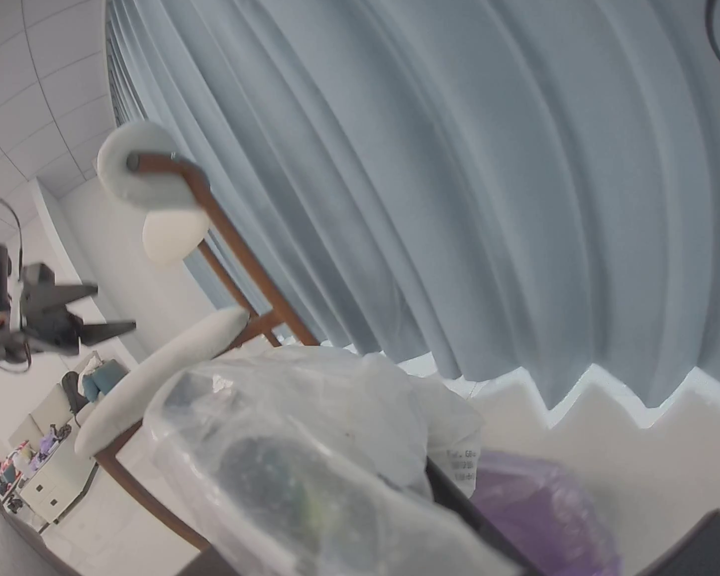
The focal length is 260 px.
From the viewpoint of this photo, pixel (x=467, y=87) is 247 millimetres away.
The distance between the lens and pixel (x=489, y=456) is 380 millimetres.
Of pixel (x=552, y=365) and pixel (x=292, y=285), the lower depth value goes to pixel (x=552, y=365).
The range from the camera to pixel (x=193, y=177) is 346 millimetres.
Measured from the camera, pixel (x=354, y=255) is 619 millimetres away.
